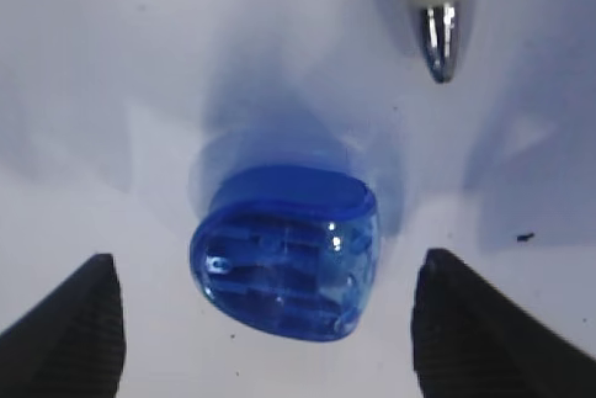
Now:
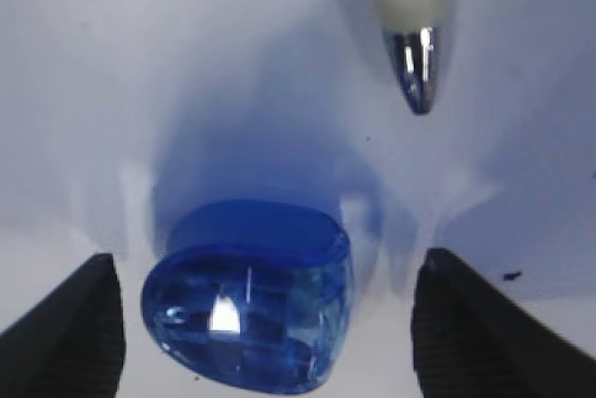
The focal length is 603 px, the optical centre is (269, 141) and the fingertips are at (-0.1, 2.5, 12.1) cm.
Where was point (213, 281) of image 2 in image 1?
[254, 235]
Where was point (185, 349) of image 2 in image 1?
[226, 298]
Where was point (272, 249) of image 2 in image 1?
[307, 206]
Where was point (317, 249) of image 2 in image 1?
[347, 206]
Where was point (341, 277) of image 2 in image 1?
[369, 233]
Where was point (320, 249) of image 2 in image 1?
[350, 206]
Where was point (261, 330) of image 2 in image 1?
[296, 281]
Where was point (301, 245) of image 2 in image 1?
[333, 202]
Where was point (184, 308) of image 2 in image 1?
[227, 259]
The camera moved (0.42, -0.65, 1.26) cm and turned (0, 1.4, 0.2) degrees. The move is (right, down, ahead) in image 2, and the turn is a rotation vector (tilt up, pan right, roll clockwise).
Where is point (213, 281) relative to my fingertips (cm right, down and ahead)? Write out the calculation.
Match in image 1: (254, 235)
Lens distortion: small
With the camera's turn undone = (254, 235) rotated by (0, -1.4, -0.2) degrees = (240, 235)
Shift in y = 235 - 281 = -46 px
Pixels from centre = 235 - 141 = 94 px
Depth = (focal length * move down - pixels from centre * move ahead) / shift = (603 * (-0.65) - 94 * 1.26) / (-46) = (-391.95 - 118.44) / (-46) = -510.39 / (-46) = 11.1 cm
Right of the camera = (x - centre x) * depth / focal length = (213 - 269) * 11.1 / 603 = -1.0 cm
Down from the camera = (y - centre y) * depth / focal length = (281 - 141) * 11.1 / 603 = 2.6 cm
Offset = (right, down, depth) - fingertips = (-1.0, 2.6, 11.1) - (-0.1, 2.5, 12.1) = (-0.9, 0.1, -1.0) cm
Would the fingertips close on that exact spot? yes
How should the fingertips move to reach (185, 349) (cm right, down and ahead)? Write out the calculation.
Match in image 1: (226, 298)
Lens distortion: small
With the camera's turn undone = (226, 298) rotated by (0, -1.4, -0.2) degrees = (212, 298)
Shift in y = 298 - 349 = -51 px
Pixels from centre = 298 - 141 = 157 px
Depth = (focal length * move down - pixels from centre * move ahead) / shift = (603 * (-0.65) - 157 * 1.26) / (-51) = (-391.95 - 197.82) / (-51) = -589.77 / (-51) = 11.6 cm
Right of the camera = (x - centre x) * depth / focal length = (185 - 269) * 11.6 / 603 = -1.6 cm
Down from the camera = (y - centre y) * depth / focal length = (349 - 141) * 11.6 / 603 = 4.0 cm
Offset = (right, down, depth) - fingertips = (-1.6, 4.0, 11.6) - (-0.1, 2.5, 12.1) = (-1.5, 1.5, -0.5) cm
Would the fingertips close on that exact spot? maybe
